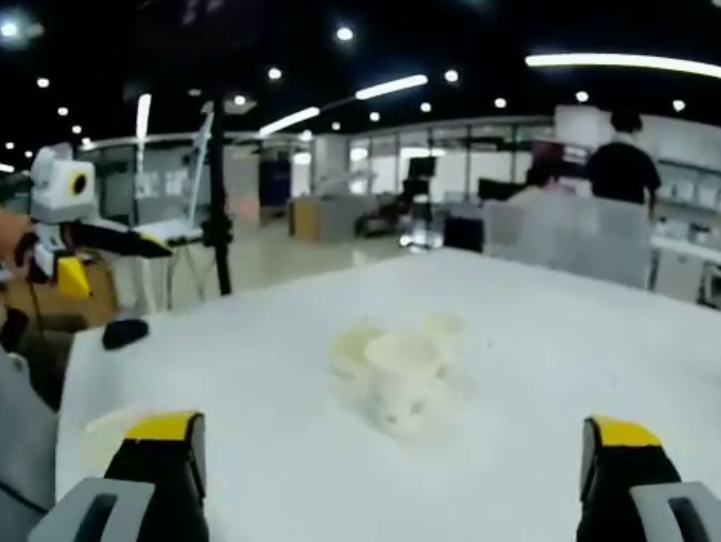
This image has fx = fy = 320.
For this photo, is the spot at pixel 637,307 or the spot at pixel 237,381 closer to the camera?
The spot at pixel 237,381.
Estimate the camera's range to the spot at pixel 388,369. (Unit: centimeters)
27.3 cm.
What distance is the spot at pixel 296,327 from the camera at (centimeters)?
53.5 cm.
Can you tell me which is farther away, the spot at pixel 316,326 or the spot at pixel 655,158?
The spot at pixel 655,158.
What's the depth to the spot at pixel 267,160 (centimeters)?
572.1 cm.
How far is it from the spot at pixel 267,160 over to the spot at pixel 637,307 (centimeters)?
609.1 cm.
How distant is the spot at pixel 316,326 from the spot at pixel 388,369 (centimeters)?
28.9 cm.
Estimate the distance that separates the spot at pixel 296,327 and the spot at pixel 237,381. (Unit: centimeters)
17.4 cm.
